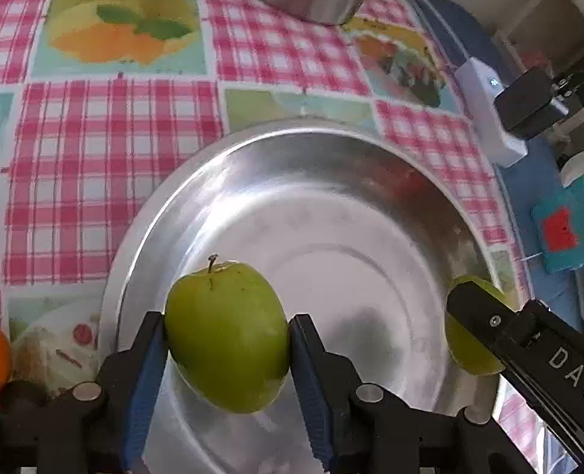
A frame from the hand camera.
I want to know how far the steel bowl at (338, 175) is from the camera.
216 mm.
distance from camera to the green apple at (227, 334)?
100 mm.
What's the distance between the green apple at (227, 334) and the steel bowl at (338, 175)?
140 mm.
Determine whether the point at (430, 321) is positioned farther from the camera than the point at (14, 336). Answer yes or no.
Yes.
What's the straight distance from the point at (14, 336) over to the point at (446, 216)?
251 mm.
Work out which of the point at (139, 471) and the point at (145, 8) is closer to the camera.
The point at (139, 471).
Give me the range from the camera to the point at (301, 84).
243 mm.
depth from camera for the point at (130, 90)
191 mm.
